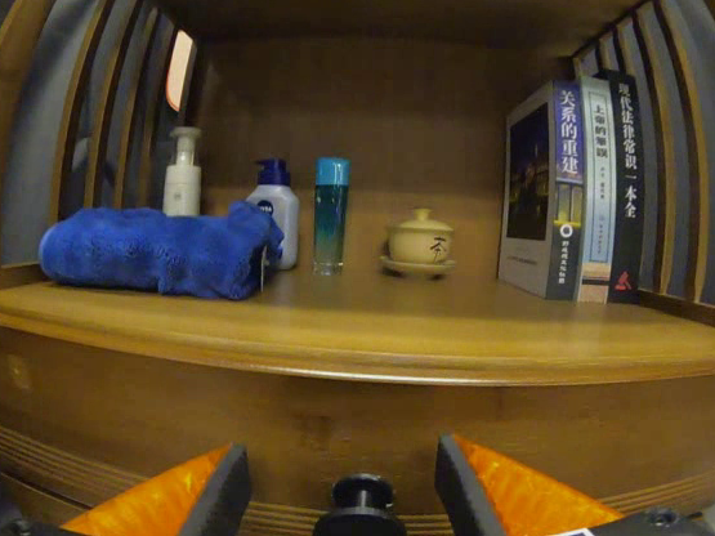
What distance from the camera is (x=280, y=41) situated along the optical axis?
521 mm

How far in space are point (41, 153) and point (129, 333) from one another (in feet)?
3.40

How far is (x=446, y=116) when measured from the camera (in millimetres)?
526

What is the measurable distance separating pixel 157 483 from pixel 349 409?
9.0 centimetres

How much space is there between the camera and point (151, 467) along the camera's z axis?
0.18m

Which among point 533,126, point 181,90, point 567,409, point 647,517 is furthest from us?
point 181,90

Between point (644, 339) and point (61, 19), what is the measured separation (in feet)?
4.99

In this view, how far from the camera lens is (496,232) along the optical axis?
540 mm

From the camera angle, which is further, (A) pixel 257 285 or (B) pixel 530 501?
(A) pixel 257 285

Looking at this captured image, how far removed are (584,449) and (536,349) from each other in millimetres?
67

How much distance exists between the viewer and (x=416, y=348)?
194mm

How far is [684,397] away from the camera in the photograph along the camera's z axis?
17.2cm

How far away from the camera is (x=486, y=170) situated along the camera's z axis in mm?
532

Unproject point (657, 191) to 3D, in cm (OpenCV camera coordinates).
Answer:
(29.1, -8.8, 32.6)

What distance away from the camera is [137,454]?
179 mm

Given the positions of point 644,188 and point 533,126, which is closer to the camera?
point 644,188

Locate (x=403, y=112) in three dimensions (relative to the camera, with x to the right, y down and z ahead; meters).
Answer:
(0.063, -0.238, 0.528)

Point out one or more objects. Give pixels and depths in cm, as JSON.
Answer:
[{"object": "round drawer knob", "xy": [358, 518], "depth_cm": 13.6}]
